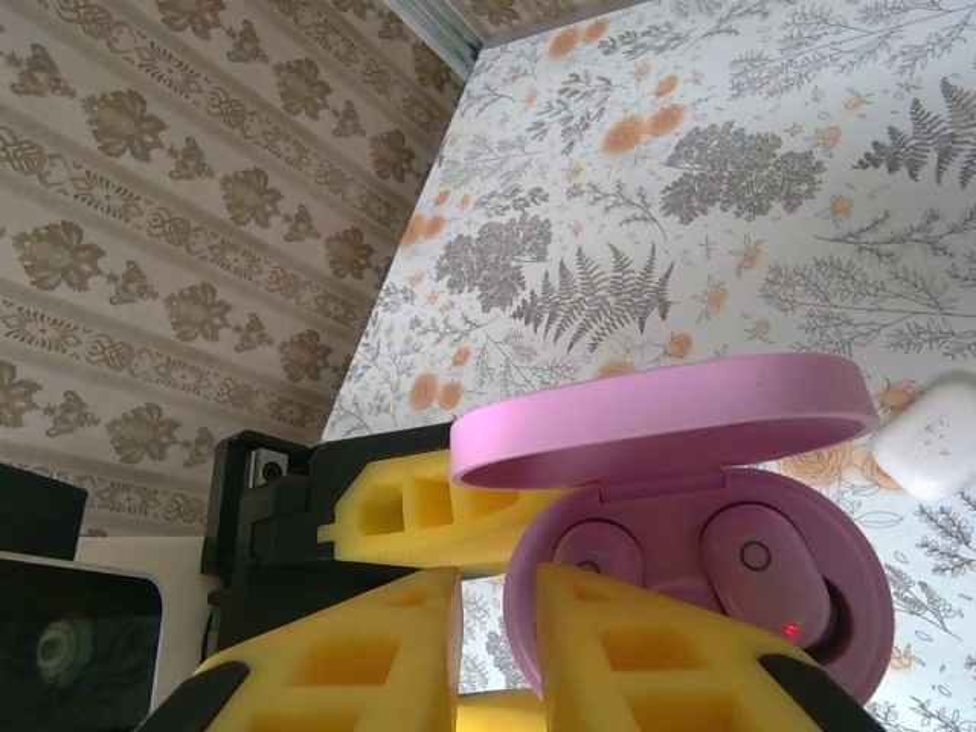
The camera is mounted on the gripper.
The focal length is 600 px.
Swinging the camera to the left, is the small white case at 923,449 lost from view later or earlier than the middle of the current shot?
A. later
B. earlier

B

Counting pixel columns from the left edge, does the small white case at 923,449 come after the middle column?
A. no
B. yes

B

